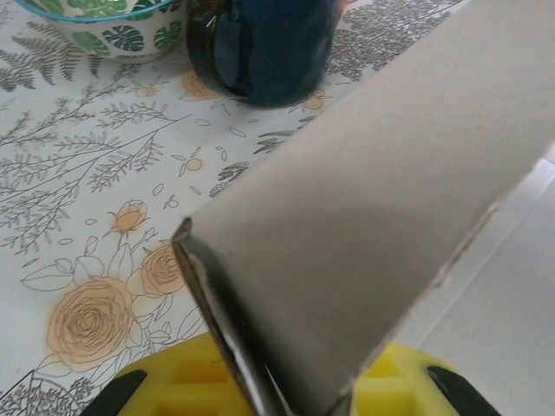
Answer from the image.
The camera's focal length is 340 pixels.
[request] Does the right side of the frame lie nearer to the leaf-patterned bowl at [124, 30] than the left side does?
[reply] no
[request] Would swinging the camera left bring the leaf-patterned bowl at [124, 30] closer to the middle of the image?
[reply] yes
